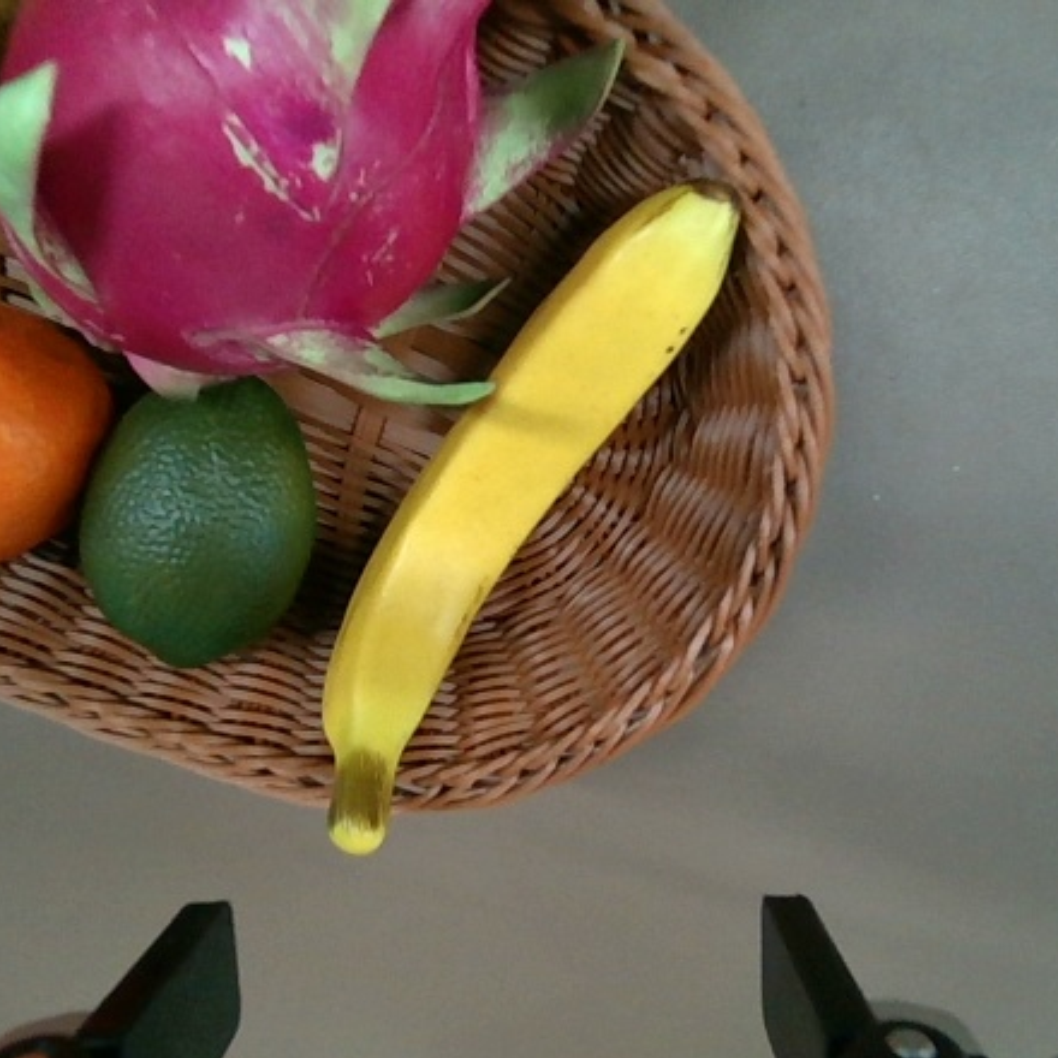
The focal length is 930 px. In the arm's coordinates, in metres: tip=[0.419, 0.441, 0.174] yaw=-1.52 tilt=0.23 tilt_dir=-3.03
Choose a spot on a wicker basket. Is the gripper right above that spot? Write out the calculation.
Wicker basket: at (655, 571)
Spot straight below the gripper: (517, 600)
Offset right in the picture ≈ 0.044 m
Offset up in the picture ≈ 0.016 m
Picture right, in the arm's axes = (cos(yaw), sin(yaw)) = (cos(-1.52), sin(-1.52)) = (0.051, -0.999)
Picture up, in the arm's axes = (-sin(yaw), cos(yaw)) = (0.999, 0.051)
Move = offset right × picture right + offset up × picture up = 0.044 × (0.051, -0.999) + 0.016 × (0.999, 0.051) = (0.018, -0.043) m
Goal = tip + move = (0.419, 0.441) + (0.018, -0.043) = (0.437, 0.398) m
Distance to move = √(0.018² + (-0.043)²) = 0.047 m
Lined up (within 0.02 m)? 0.047 ≥ 0.02, so no
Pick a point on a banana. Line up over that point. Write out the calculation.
Banana: at (595, 347)
Spot straight below the gripper: (517, 600)
Offset right in the picture ≈ 0.022 m
Offset up in the picture ≈ 0.088 m
Picture right, in the arm's axes = (cos(yaw), sin(yaw)) = (cos(-1.52), sin(-1.52)) = (0.051, -0.999)
Picture up, in the arm's axes = (-sin(yaw), cos(yaw)) = (0.999, 0.051)
Move = offset right × picture right + offset up × picture up = 0.022 × (0.051, -0.999) + 0.088 × (0.999, 0.051) = (0.089, -0.017) m
Goal = tip + move = (0.419, 0.441) + (0.089, -0.017) = (0.508, 0.424) m
Distance to move = √(0.089² + (-0.017)²) = 0.091 m
Lined up before the move (within 0.02 m)? 0.091 ≥ 0.02, so no
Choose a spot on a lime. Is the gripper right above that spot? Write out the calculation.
Lime: at (200, 494)
Spot straight below the gripper: (517, 600)
Offset right in the picture ≈ -0.081 m
Offset up in the picture ≈ 0.051 m
Picture right, in the arm's axes = (cos(yaw), sin(yaw)) = (cos(-1.52), sin(-1.52)) = (0.051, -0.999)
Picture up, in the arm's axes = (-sin(yaw), cos(yaw)) = (0.999, 0.051)
Move = offset right × picture right + offset up × picture up = -0.081 × (0.051, -0.999) + 0.051 × (0.999, 0.051) = (0.047, 0.084) m
Goal = tip + move = (0.419, 0.441) + (0.047, 0.084) = (0.466, 0.525) m
Distance to move = √(0.047² + 0.084²) = 0.096 m
Lined up (within 0.02 m)? 0.096 ≥ 0.02, so no
